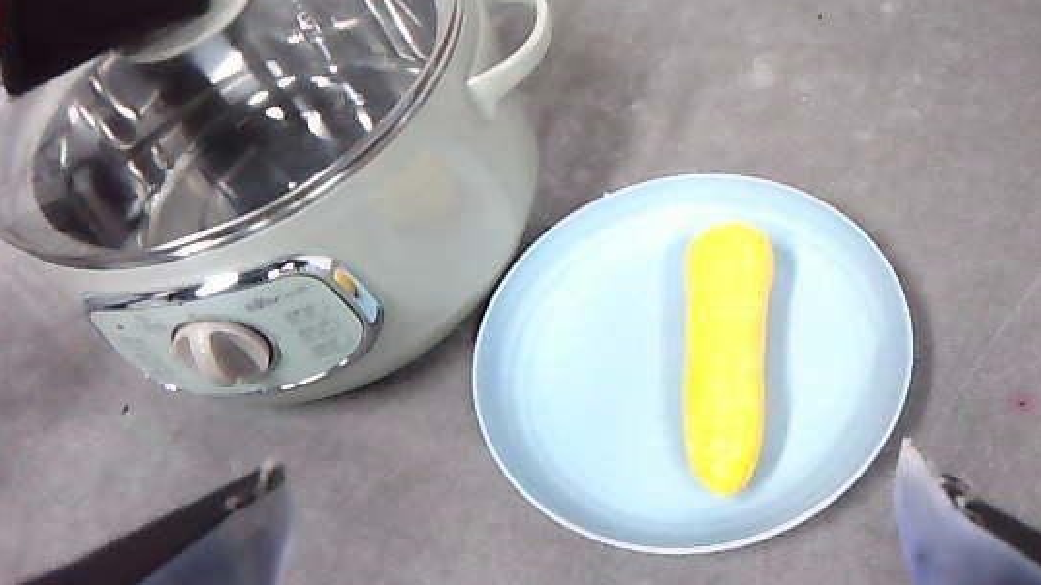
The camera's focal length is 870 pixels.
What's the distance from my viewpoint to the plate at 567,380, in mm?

That's 423 mm.

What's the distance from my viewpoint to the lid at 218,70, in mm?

That's 484 mm.

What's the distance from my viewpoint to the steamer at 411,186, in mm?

That's 371 mm.

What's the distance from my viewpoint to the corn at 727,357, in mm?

That's 375 mm.

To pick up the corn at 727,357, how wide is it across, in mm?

Close to 34 mm.

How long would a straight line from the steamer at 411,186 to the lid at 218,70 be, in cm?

Somewhere around 19.1 cm.

